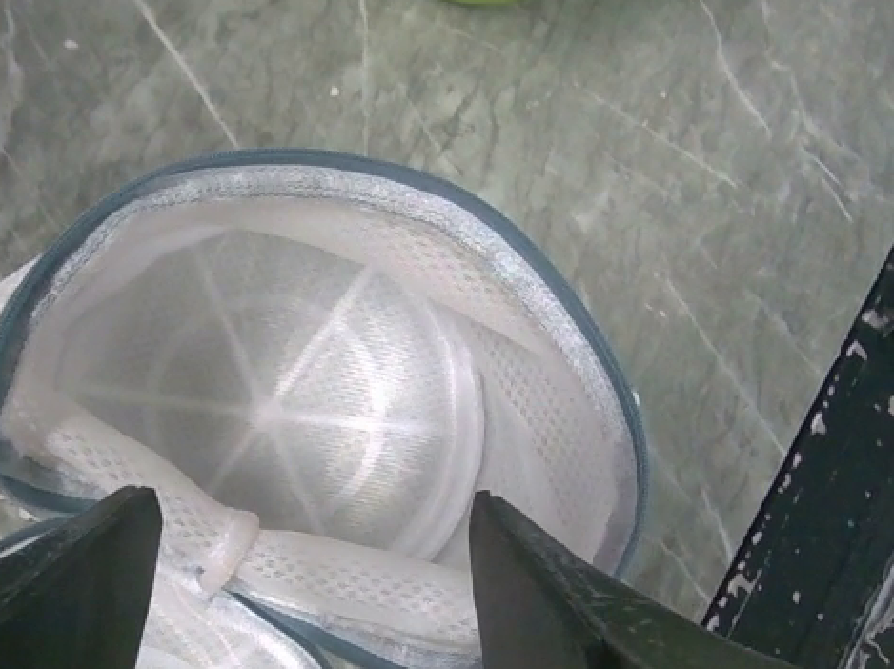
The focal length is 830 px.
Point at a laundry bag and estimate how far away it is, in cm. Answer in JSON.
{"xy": [296, 347], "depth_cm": 32.5}
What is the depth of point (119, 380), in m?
0.314
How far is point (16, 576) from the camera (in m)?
0.099
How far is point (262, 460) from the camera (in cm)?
31.9
